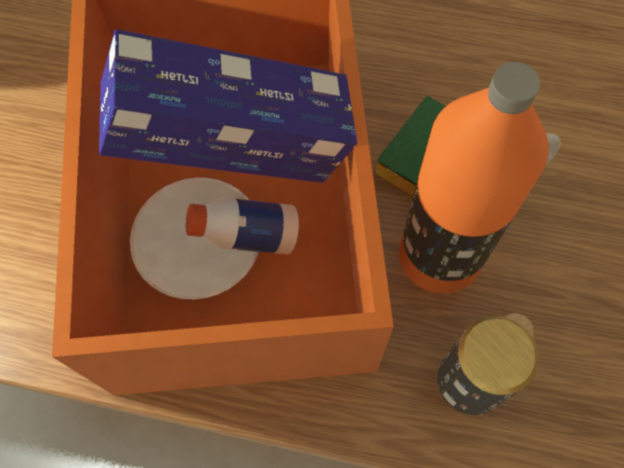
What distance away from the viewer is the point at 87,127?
0.630 metres

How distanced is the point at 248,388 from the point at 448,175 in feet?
1.007

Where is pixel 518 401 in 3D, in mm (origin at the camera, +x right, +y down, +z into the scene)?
(201, 163, 678)

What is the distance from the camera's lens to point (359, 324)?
1.756 ft

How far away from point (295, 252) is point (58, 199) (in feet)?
0.886

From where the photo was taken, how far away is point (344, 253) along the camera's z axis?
0.737 meters

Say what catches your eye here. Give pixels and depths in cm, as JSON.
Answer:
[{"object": "box", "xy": [222, 110], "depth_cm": 54.9}, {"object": "can", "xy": [487, 365], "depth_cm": 57.0}, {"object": "bottle", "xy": [474, 180], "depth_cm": 50.2}]

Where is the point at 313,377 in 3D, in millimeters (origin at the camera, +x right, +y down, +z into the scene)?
(1, 142, 690)

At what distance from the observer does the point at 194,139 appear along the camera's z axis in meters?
0.560

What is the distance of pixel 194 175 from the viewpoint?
0.774 meters

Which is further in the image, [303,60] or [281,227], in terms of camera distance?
[303,60]

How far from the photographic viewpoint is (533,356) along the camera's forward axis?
572 mm

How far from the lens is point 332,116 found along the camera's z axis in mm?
594

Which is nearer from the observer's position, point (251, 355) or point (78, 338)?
point (78, 338)

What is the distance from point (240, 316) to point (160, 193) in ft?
0.493

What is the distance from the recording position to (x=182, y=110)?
53.3cm

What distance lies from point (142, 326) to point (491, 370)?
34.8 cm
